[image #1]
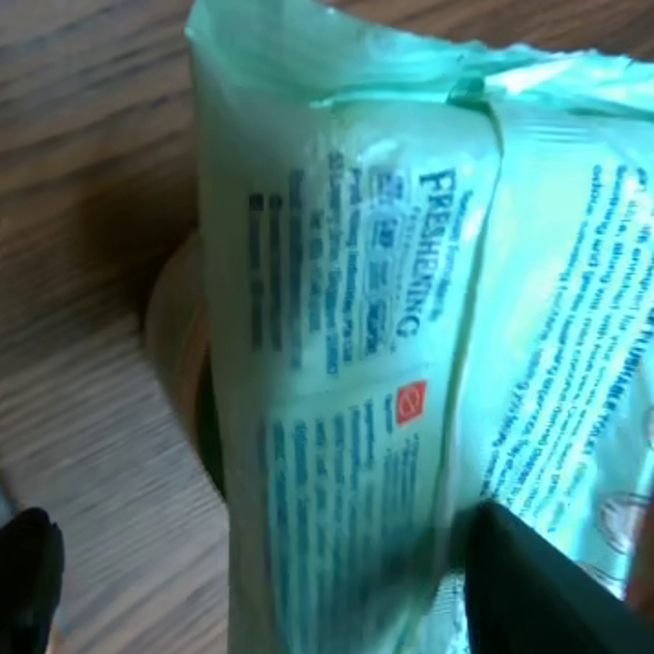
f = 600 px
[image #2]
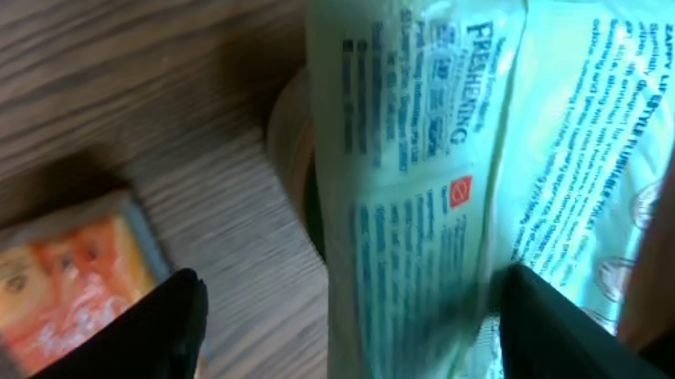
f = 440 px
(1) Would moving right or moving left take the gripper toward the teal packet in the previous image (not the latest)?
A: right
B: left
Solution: A
